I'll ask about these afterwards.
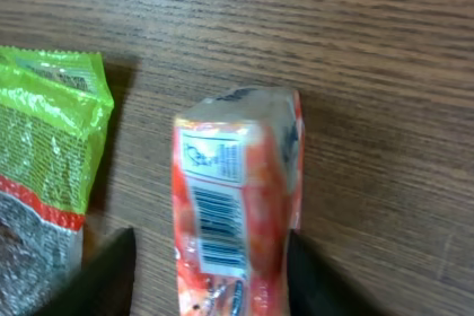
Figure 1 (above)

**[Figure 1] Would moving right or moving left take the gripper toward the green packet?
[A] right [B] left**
B

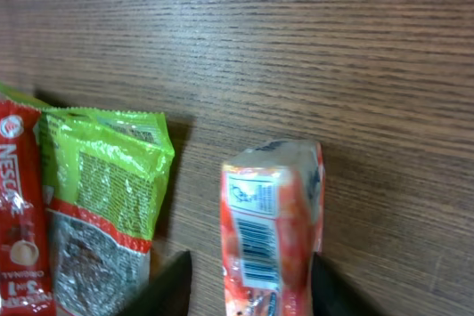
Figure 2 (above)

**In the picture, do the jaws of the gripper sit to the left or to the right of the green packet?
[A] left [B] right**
B

